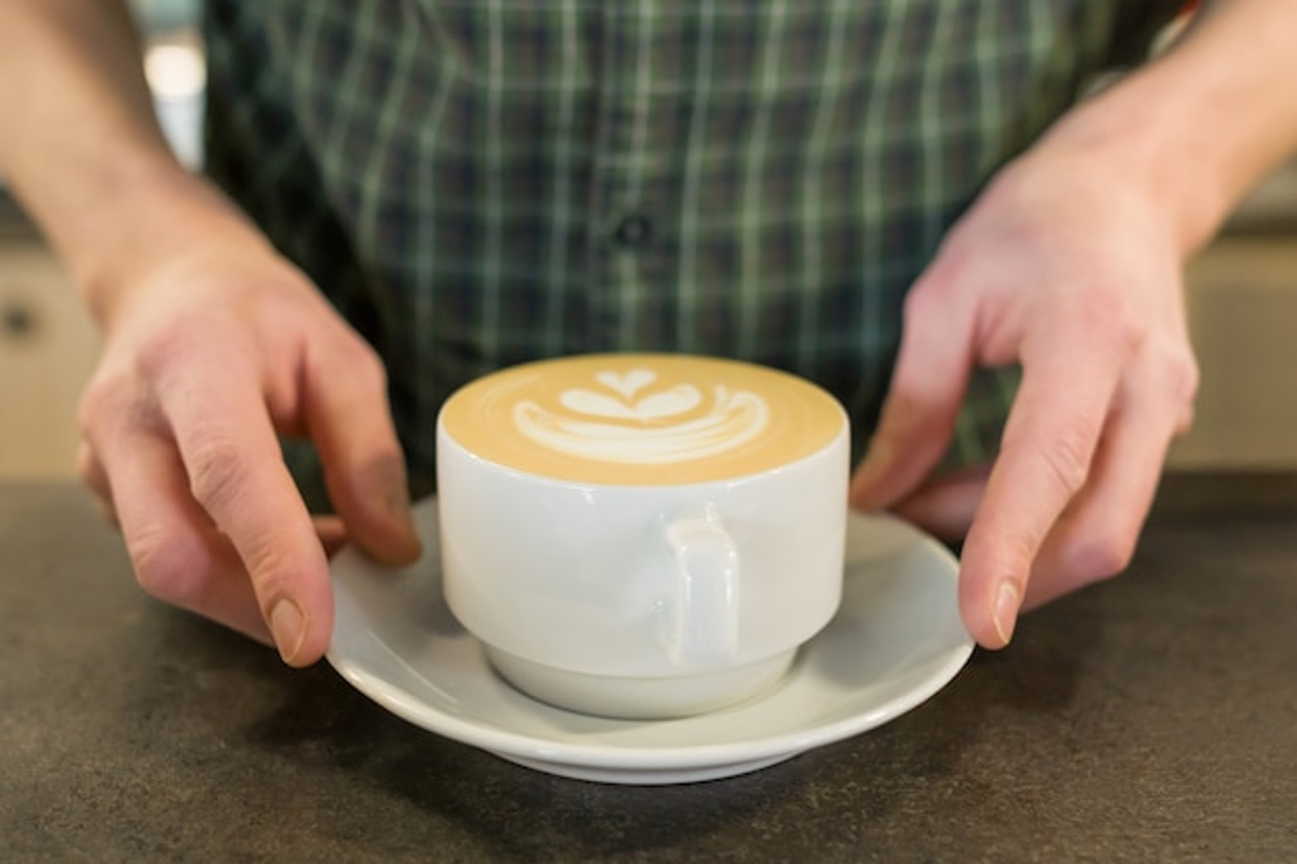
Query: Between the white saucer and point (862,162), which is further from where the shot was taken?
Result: The more distant is point (862,162).
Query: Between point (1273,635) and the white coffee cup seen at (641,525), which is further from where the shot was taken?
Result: The more distant is point (1273,635).
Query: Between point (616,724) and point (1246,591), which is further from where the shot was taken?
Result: The more distant is point (1246,591).
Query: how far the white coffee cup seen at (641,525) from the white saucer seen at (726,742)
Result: roughly 5.2 centimetres
